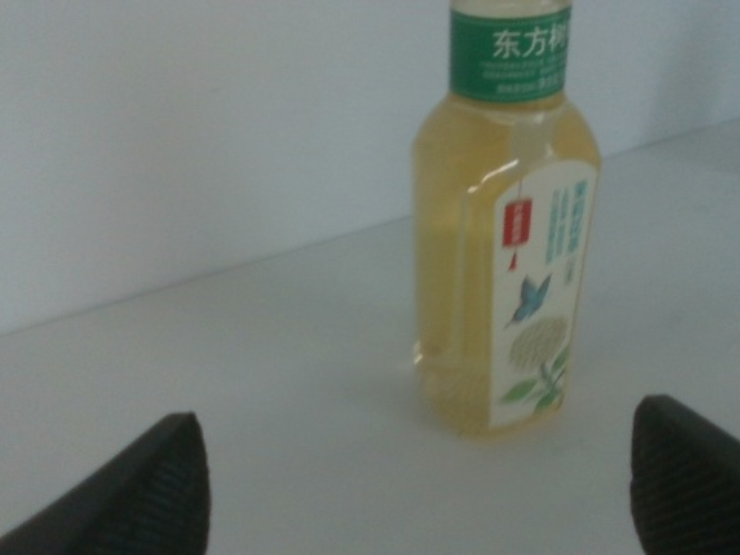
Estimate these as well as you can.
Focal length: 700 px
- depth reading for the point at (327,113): 42.0 centimetres
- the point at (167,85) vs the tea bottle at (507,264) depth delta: 13.5 centimetres
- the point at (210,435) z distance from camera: 33.5 centimetres
